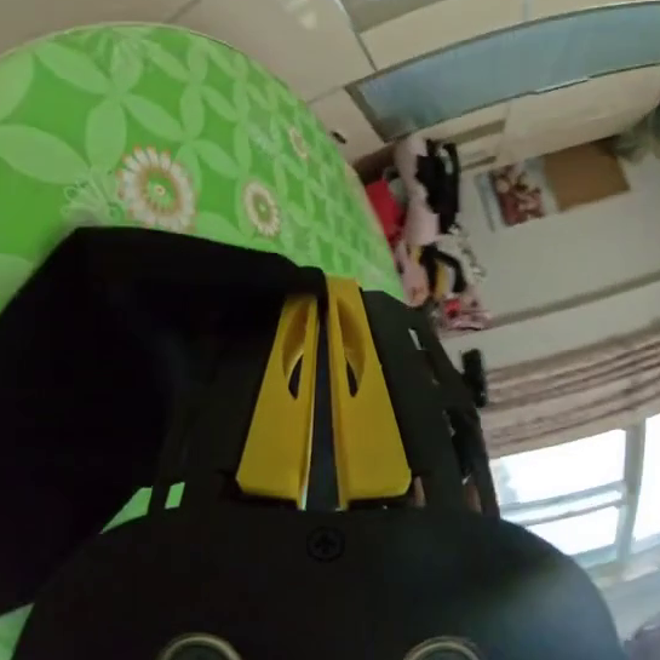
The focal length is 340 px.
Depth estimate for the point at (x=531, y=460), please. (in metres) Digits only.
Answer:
2.929
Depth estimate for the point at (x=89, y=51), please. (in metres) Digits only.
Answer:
0.194
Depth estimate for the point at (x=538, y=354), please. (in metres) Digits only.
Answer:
2.365
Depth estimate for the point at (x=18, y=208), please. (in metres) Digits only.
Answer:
0.158
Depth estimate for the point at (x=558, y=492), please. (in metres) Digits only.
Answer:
2.898
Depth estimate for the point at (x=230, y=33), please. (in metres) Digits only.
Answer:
0.559
